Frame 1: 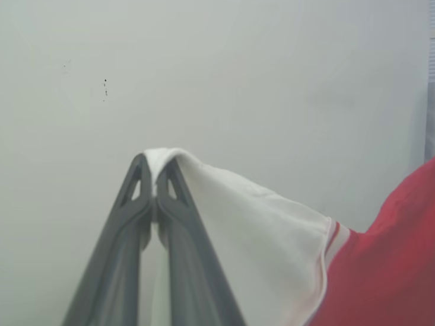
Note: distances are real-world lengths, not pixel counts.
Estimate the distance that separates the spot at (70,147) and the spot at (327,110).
Close to 0.695 m.
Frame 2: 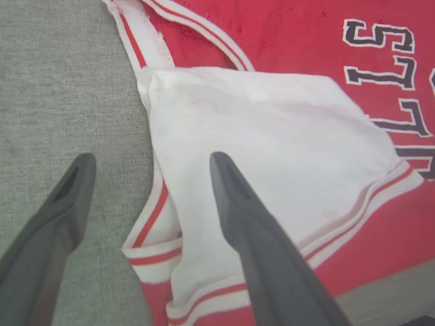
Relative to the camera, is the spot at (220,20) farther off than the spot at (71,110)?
Yes
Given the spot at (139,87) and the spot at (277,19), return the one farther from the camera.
The spot at (277,19) is more distant.
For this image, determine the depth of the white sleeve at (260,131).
I'd say 0.160 m.
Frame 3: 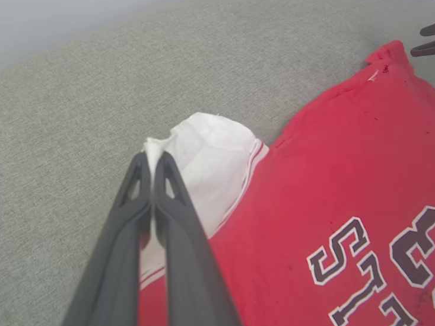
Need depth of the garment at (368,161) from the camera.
It's about 0.311 m away.
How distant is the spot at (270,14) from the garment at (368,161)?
About 0.237 m apart.
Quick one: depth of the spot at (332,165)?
About 0.296 m.
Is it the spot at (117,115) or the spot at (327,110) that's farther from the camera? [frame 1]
The spot at (327,110), it's more distant.
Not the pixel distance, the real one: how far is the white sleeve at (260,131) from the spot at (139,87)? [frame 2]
0.068 m
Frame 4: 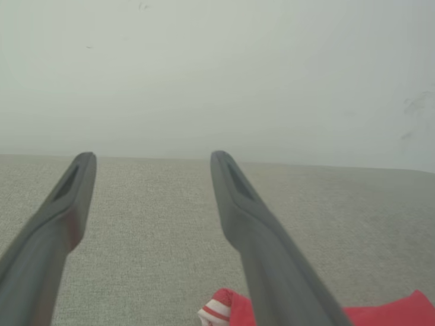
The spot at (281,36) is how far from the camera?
The camera is 0.655 m from the spot at (281,36).
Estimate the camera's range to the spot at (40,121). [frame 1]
Approximately 0.540 m.
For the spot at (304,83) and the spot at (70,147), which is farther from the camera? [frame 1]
That's the spot at (304,83).
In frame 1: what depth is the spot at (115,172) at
Roughly 0.621 m.
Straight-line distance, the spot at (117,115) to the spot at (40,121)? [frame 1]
Close to 0.161 m.
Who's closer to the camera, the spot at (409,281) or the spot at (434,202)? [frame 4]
The closer one is the spot at (409,281).
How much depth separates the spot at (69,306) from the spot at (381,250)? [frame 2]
0.065 m more distance.
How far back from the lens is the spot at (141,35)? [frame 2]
Depth: 0.155 m.
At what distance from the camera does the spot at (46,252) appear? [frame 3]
Estimated at 0.203 m.
